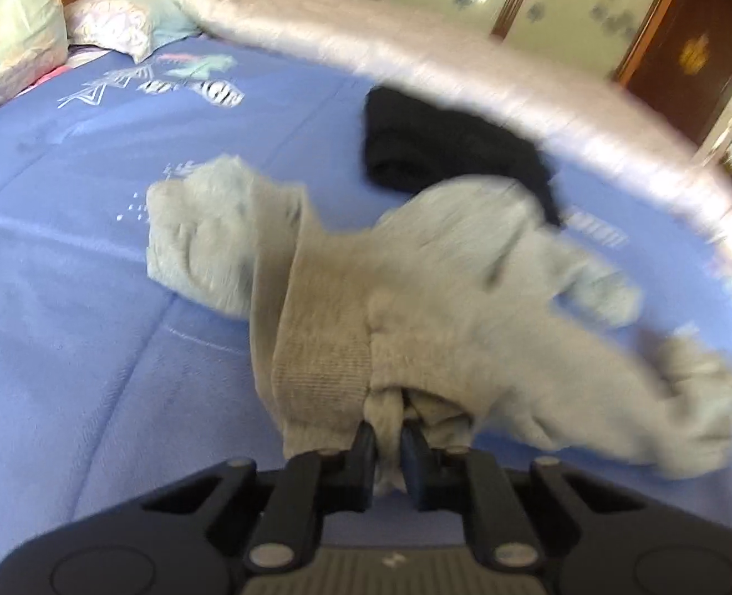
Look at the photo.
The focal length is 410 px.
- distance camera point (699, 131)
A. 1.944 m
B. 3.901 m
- A.
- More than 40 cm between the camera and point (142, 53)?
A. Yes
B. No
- A.
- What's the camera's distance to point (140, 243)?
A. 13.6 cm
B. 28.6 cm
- B.
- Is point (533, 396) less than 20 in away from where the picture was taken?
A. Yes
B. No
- A.
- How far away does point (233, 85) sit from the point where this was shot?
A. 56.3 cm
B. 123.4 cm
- A.
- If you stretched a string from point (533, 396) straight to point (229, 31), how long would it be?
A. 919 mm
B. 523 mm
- A.
